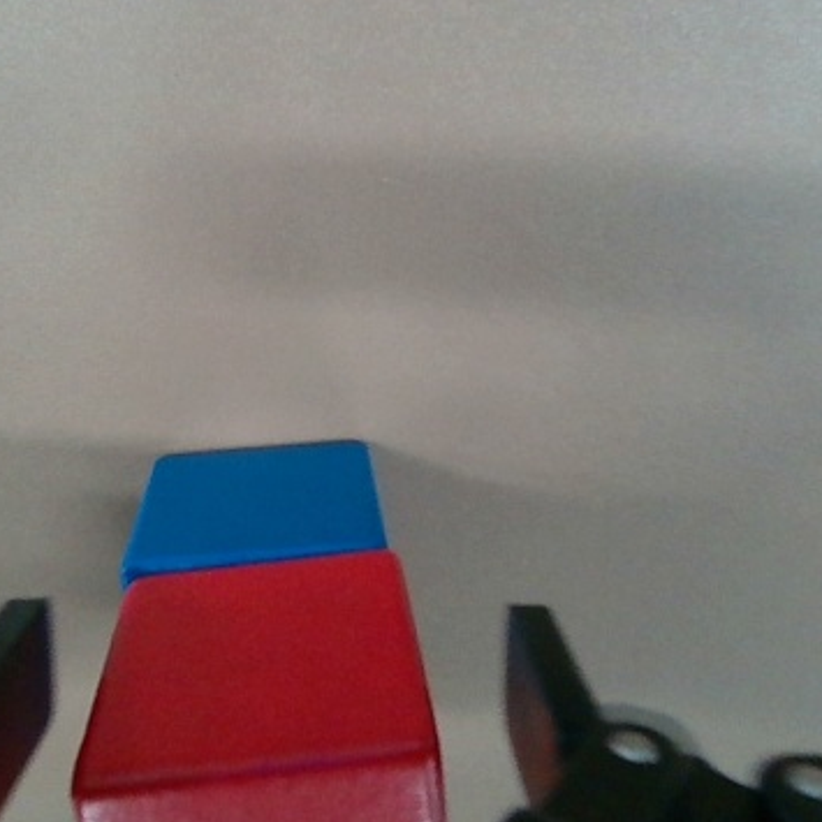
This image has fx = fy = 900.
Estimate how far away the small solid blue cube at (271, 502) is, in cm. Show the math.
Actual span ~ 4.8 cm
Endpoints: (138, 521), (377, 488)
Span in the image = sqrt((377 - 138)**2 + (521 - 488)**2) = 241 px
Depth = focal length * actual span / span in the image = 900 * 4.8 / 241 = 17.9 cm
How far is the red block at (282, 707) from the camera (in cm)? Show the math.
Actual span ~ 4.9 cm
Endpoints: (93, 707), (429, 707)
Span in the image = 429 - 93 = 336 px
Depth = focal length * actual span / span in the image = 900 * 4.9 / 336 = 13.1 cm
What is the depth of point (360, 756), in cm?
11.9
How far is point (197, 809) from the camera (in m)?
0.12
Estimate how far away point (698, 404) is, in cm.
20.9
